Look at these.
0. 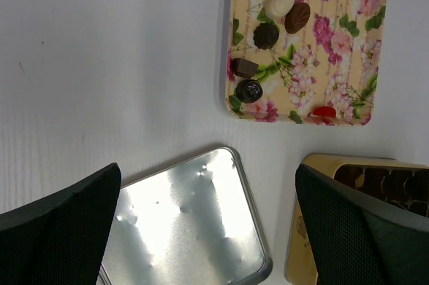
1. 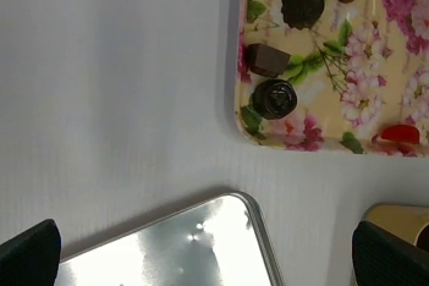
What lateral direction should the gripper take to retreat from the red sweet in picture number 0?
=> Left.
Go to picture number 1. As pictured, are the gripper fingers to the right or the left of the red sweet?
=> Left.
